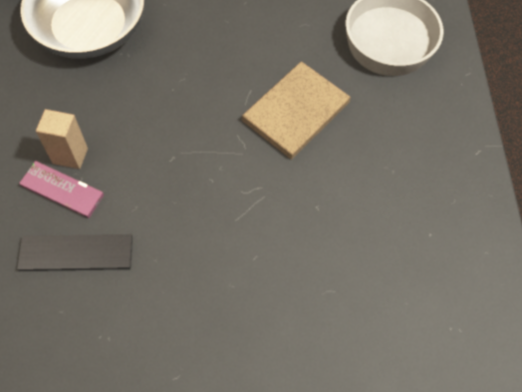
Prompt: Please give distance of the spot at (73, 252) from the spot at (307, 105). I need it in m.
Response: About 0.25 m.

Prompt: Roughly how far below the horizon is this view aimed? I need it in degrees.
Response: About 65°.

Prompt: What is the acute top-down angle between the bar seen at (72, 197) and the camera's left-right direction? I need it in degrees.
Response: About 25°.

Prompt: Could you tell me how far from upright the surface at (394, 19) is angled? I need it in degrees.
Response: About 90°.

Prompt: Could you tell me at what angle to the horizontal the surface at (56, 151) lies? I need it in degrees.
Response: About 90°.

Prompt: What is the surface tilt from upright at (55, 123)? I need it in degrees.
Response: About 90°.

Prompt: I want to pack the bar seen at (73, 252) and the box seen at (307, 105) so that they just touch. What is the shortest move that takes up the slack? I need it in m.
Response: About 0.15 m.

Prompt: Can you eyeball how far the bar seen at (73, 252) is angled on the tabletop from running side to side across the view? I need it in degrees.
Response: About 2°.

